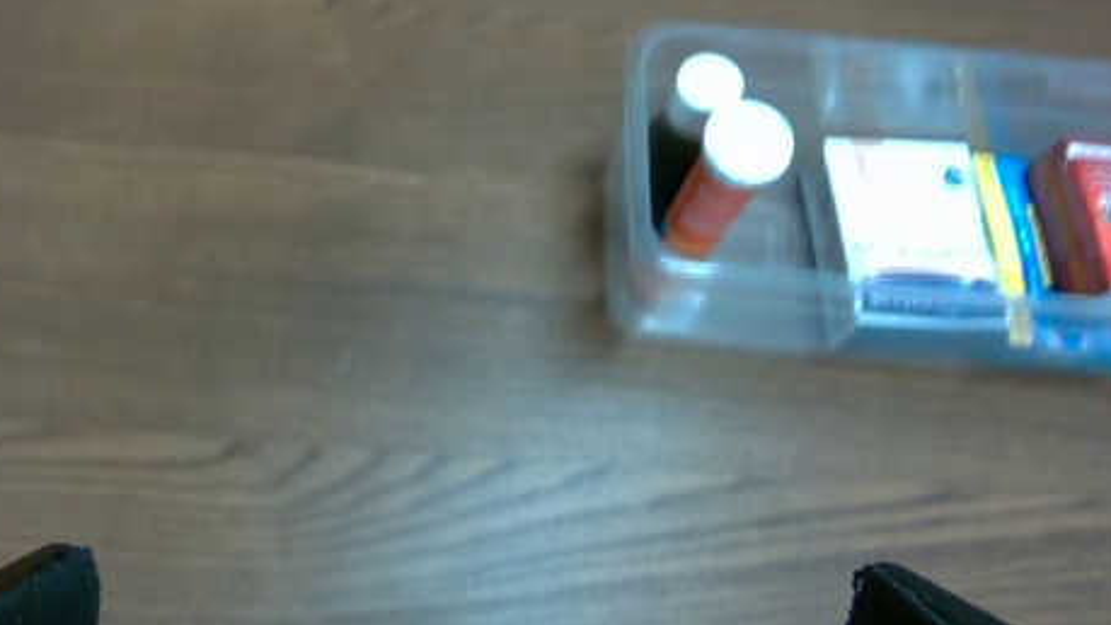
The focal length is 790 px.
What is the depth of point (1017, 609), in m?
0.376
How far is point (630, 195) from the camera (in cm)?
34.2
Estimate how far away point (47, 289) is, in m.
0.401
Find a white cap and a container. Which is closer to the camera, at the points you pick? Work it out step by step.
White cap: pixel (749, 136), depth: about 29.8 cm
Container: pixel (766, 296), depth: about 35.4 cm
Depths: 29.8 < 35.4
Closer to the camera: white cap
